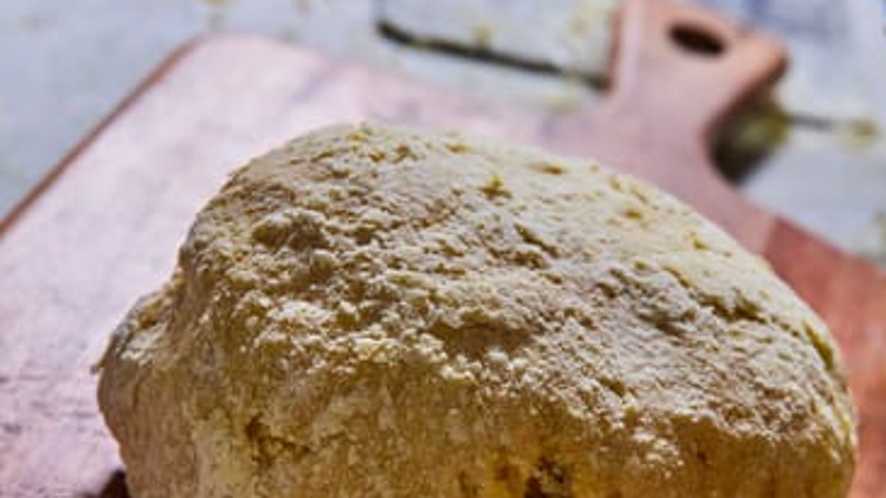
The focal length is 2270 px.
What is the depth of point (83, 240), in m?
0.66
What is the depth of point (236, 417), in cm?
54.7
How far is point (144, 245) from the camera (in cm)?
66.3
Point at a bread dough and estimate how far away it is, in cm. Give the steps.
Position in the image: (485, 402)
Edges: (114, 337), (848, 475)
Apparent size = √((848 − 114)² + (475 − 337)²) = 747 px
True size ≈ 18.0 cm
Depth = focal length × true size / apparent size = 2270 × 18.0 / 747 = 54.7 cm
